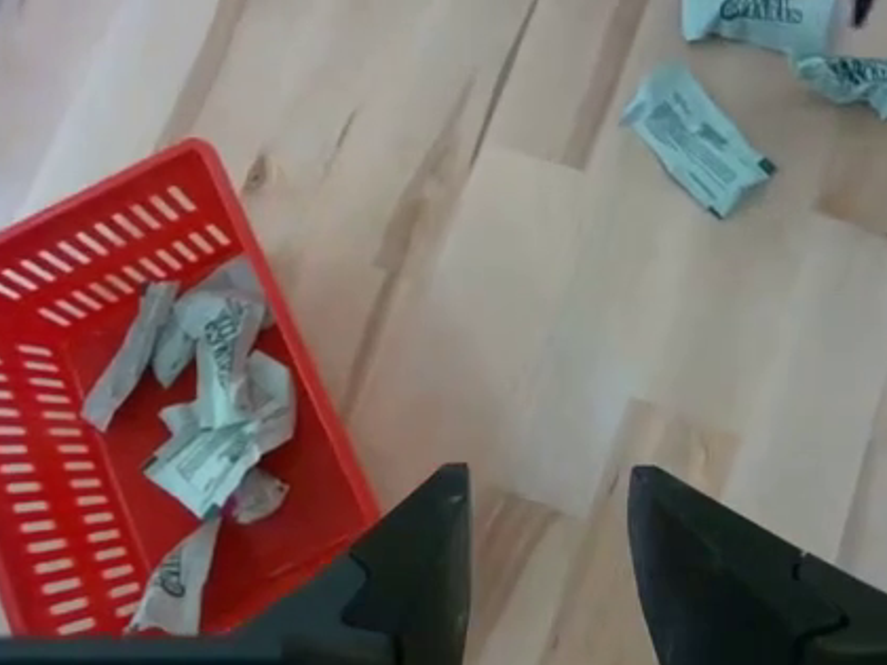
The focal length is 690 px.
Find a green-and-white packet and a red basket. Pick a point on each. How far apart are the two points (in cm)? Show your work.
Green-and-white packet: at (674, 117), depth ≈ 26.8 cm
Red basket: at (22, 307), depth ≈ 24.7 cm
Difference across the image ≈ 25.5 cm
Depth difference = 26.8 - 24.7 = 2.1 cm
Distance = √(difference across the image² + depth difference²) = √(25.5² + 2.1²) = 25.6 cm
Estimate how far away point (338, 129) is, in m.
0.282
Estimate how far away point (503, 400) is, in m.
0.259
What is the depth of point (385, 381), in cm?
26.3
